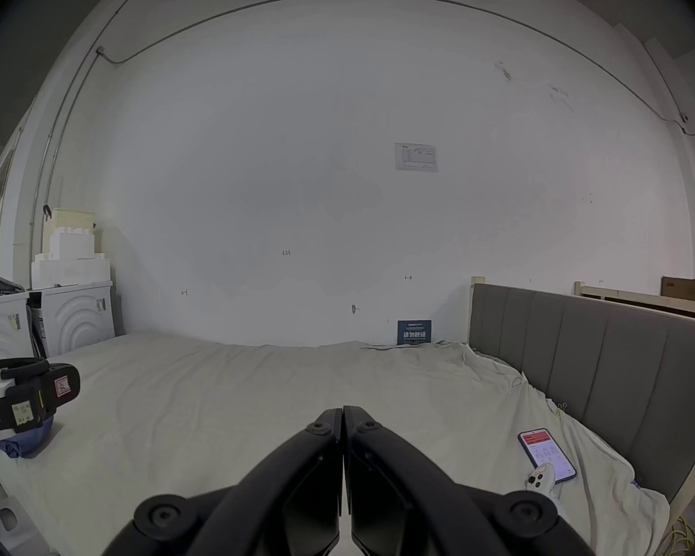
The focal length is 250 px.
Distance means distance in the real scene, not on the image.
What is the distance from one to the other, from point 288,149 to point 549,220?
1550mm

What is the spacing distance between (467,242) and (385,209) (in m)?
0.454

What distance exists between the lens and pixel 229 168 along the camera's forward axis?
4.137 feet

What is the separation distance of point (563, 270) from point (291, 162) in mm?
1701

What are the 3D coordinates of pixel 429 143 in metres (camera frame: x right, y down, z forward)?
(0.438, -0.728, 1.214)

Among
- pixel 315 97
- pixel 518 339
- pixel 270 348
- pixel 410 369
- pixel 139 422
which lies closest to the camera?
pixel 139 422

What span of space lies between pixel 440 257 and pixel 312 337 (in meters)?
0.764

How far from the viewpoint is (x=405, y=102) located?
1.208 metres

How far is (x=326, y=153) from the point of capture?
1.239 meters

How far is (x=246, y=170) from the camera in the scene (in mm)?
1258

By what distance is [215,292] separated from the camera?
1278mm

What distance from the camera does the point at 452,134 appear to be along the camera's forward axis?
3.953ft

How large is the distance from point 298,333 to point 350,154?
96.0 centimetres

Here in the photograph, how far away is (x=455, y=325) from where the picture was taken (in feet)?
4.038

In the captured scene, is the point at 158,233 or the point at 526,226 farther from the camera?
the point at 158,233

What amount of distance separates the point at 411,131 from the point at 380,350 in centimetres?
114.4

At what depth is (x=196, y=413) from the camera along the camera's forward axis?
520mm

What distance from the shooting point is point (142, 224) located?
1.293 metres

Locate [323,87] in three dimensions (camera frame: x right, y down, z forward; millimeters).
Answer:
(-136, -1113, 1222)

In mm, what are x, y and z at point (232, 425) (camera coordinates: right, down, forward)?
(-275, 345, 496)

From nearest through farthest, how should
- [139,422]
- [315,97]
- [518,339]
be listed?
[139,422], [518,339], [315,97]

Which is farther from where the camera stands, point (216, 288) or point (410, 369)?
point (216, 288)

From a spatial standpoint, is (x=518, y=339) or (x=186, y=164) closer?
(x=518, y=339)
